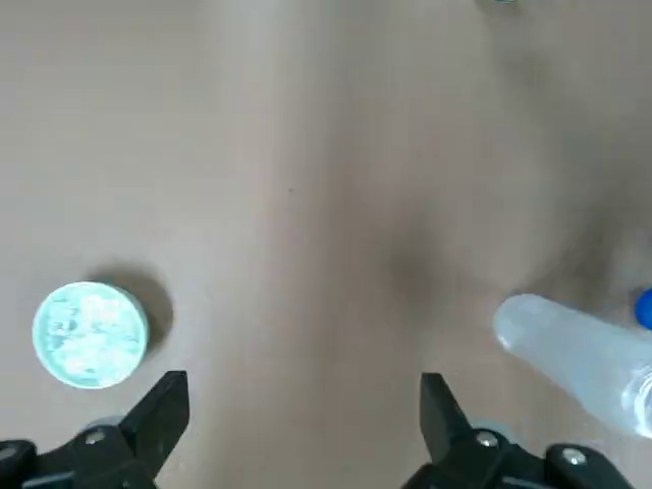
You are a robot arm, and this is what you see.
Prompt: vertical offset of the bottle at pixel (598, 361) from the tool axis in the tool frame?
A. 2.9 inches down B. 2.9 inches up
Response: A

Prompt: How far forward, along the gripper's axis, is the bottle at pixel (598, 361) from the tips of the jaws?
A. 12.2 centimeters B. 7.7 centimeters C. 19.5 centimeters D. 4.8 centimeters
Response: C

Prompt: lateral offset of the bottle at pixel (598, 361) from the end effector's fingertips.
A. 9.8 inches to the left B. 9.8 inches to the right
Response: B

